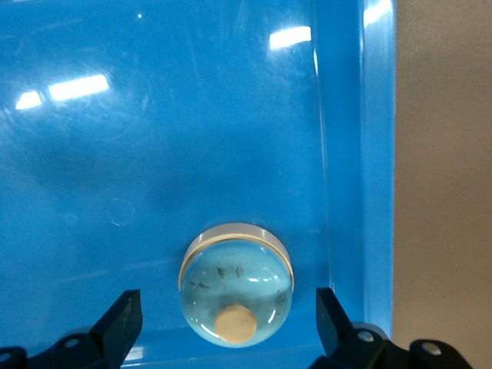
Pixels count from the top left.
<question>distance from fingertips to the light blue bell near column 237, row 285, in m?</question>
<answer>0.030</answer>
